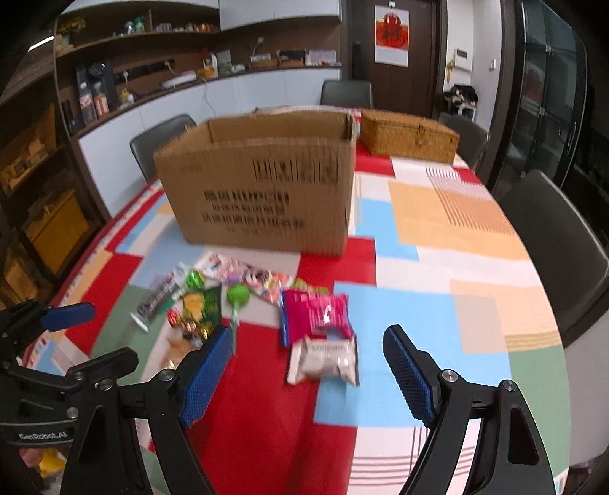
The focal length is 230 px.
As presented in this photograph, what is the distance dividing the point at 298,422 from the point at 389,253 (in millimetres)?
228

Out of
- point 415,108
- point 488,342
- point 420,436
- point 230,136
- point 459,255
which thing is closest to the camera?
point 420,436

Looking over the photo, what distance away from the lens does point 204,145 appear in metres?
0.311

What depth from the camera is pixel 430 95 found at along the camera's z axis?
165.3 centimetres

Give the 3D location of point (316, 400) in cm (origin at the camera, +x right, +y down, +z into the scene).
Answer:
(0.7, 12.0, 18.1)

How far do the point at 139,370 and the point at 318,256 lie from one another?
0.259m

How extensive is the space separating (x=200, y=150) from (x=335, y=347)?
0.227 m

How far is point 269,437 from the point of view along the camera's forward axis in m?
0.157

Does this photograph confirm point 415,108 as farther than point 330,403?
Yes

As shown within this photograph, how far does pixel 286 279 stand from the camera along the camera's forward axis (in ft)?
0.874

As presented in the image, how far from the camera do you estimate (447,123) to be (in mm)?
729

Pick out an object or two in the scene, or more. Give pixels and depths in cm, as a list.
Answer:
- red pack [316, 314]: 20.7 cm
- white-grey packet [324, 362]: 18.0 cm
- woven basket [409, 135]: 47.2 cm

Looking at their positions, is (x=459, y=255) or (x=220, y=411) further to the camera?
(x=459, y=255)

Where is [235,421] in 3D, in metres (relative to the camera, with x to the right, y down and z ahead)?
(-0.064, 0.140, 0.166)

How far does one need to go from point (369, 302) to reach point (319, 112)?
261 millimetres

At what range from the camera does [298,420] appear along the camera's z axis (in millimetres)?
168

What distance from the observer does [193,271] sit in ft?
0.846

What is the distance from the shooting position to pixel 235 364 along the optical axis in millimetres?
204
